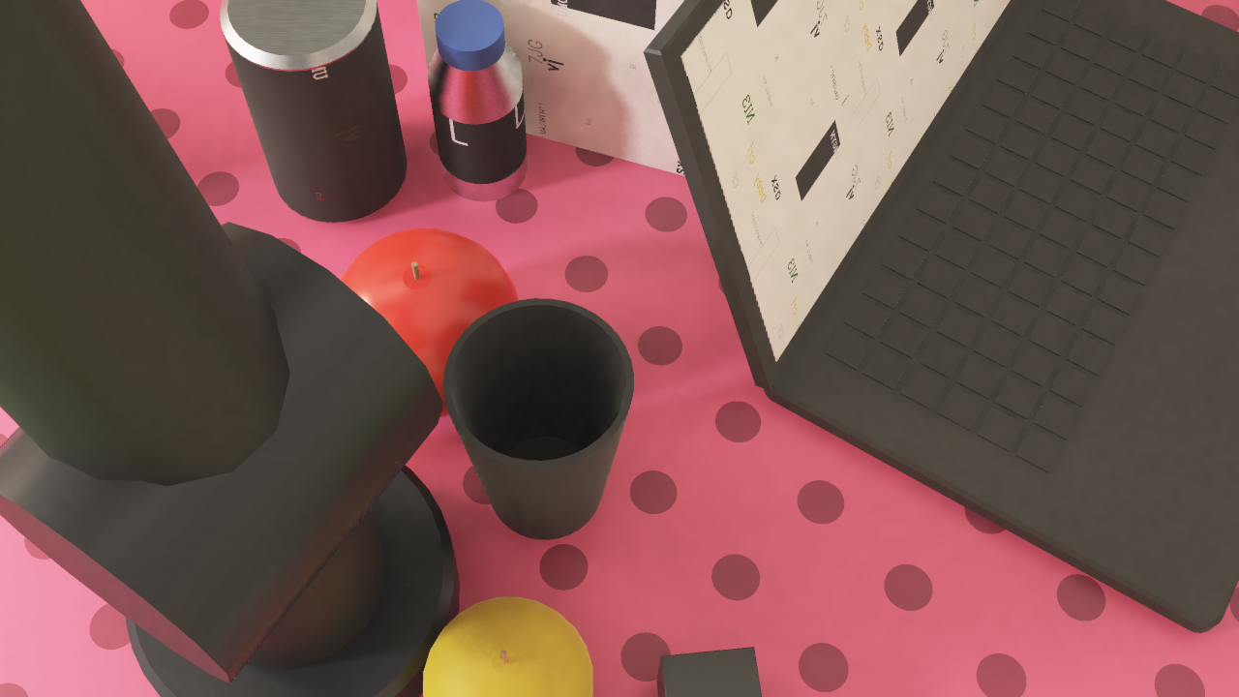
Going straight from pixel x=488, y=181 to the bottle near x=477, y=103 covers 5.8 cm.
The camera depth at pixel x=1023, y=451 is 61.1 cm.
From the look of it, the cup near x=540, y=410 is 60.1 cm from the camera.
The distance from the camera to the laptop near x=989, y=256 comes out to 65.9 cm.
